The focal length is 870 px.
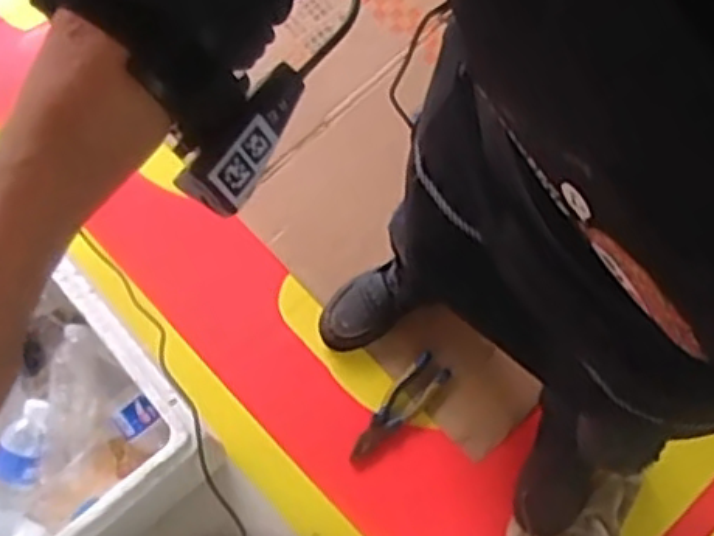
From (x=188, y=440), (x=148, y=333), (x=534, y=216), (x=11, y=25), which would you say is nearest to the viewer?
(x=534, y=216)

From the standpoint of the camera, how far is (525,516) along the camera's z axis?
1.270 m

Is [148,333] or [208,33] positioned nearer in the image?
[208,33]

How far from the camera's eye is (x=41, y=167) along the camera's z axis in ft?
1.072

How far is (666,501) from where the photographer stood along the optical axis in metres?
1.350

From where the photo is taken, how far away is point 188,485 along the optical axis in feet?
4.220

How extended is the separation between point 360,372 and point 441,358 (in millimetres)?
129

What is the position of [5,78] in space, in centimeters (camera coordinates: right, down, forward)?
(-67.1, -36.1, 165.3)

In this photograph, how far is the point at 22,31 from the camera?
1589 millimetres

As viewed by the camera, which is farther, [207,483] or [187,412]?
[207,483]

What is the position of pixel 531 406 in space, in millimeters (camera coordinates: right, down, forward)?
(267, 211, 1334)

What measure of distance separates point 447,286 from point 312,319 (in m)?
0.643

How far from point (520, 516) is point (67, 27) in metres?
1.102

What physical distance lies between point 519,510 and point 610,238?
102.5 centimetres

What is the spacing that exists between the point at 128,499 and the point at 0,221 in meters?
0.823

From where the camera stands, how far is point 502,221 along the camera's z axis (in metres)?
0.602

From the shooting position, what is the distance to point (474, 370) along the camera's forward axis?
4.451 ft

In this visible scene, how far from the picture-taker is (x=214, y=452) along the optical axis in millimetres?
1306

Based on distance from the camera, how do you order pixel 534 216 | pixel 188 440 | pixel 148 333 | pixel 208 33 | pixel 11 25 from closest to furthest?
1. pixel 208 33
2. pixel 534 216
3. pixel 188 440
4. pixel 148 333
5. pixel 11 25

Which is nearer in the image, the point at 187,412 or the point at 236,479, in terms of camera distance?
the point at 187,412

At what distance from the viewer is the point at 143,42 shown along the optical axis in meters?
0.329

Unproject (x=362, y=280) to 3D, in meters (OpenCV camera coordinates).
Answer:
(0.009, 0.019, 1.355)

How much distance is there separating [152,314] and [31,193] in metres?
0.950
